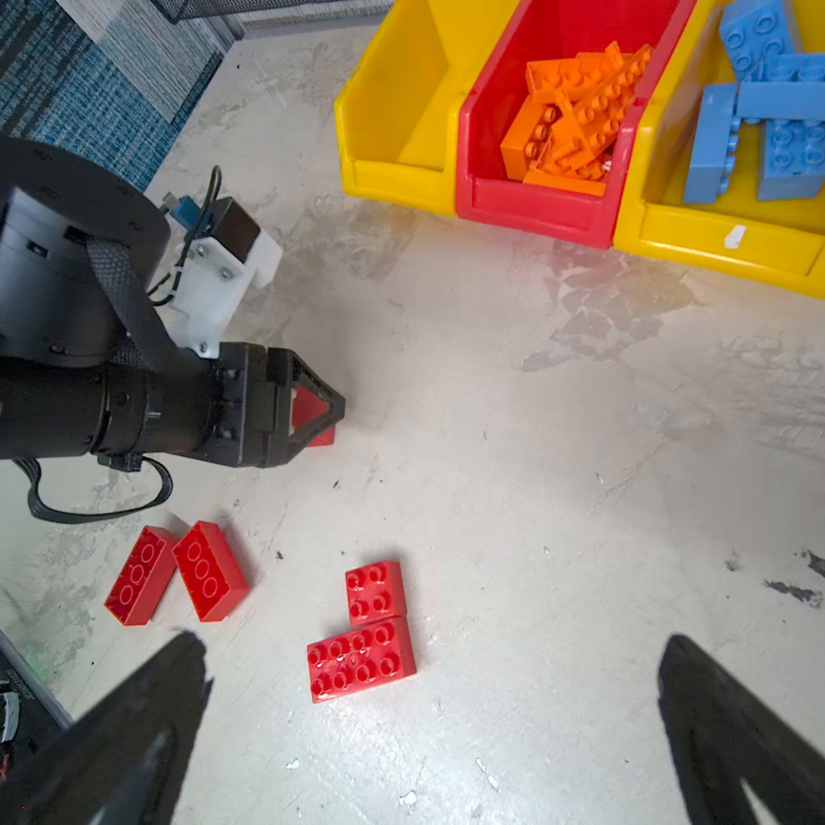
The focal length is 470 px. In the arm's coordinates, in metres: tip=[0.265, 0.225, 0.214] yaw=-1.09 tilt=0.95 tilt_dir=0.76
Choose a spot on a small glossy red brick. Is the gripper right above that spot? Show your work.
Small glossy red brick: at (377, 599)
Where the gripper would land: (557, 647)
Gap right in the picture ≈ -0.103 m
Gap up in the picture ≈ 0.025 m
Picture right, in the arm's axes = (cos(yaw), sin(yaw)) = (cos(-1.09), sin(-1.09)) = (0.462, -0.887)
Picture up, in the arm's axes = (-sin(yaw), cos(yaw)) = (0.887, 0.462)
Move = gap right × picture right + gap up × picture up = -0.103 × (0.462, -0.887) + 0.025 × (0.887, 0.462) = (-0.025, 0.103) m
Target = tip + move = (0.265, 0.225) + (-0.025, 0.103) = (0.240, 0.328) m
Length of the move = √((-0.025)² + 0.103²) = 0.106 m
Lined up (within 0.02 m)? 0.106 ≥ 0.02, so no
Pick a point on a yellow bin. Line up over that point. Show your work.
Yellow bin: at (790, 245)
Where the gripper would land: (557, 647)
Gap right in the picture ≈ 0.151 m
Gap up in the picture ≈ 0.181 m
Picture right, in the arm's axes = (cos(yaw), sin(yaw)) = (cos(-1.09), sin(-1.09)) = (0.462, -0.887)
Picture up, in the arm's axes = (-sin(yaw), cos(yaw)) = (0.887, 0.462)
Move = gap right × picture right + gap up × picture up = 0.151 × (0.462, -0.887) + 0.181 × (0.887, 0.462) = (0.230, -0.050) m
Target = tip + move = (0.265, 0.225) + (0.230, -0.050) = (0.495, 0.175) m
Length of the move = √(0.230² + (-0.050)²) = 0.235 m
Lined up to begin with (within 0.02 m)? 0.235 ≥ 0.02, so no
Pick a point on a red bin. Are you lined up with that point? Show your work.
Red bin: at (551, 29)
Where the gripper would land: (557, 647)
Gap right in the picture ≈ 0.053 m
Gap up in the picture ≈ 0.403 m
Picture right, in the arm's axes = (cos(yaw), sin(yaw)) = (cos(-1.09), sin(-1.09)) = (0.462, -0.887)
Picture up, in the arm's axes = (-sin(yaw), cos(yaw)) = (0.887, 0.462)
Move = gap right × picture right + gap up × picture up = 0.053 × (0.462, -0.887) + 0.403 × (0.887, 0.462) = (0.382, 0.139) m
Target = tip + move = (0.265, 0.225) + (0.382, 0.139) = (0.647, 0.364) m
Length of the move = √(0.382² + 0.139²) = 0.407 m
Lined up (within 0.02 m)? 0.407 ≥ 0.02, so no
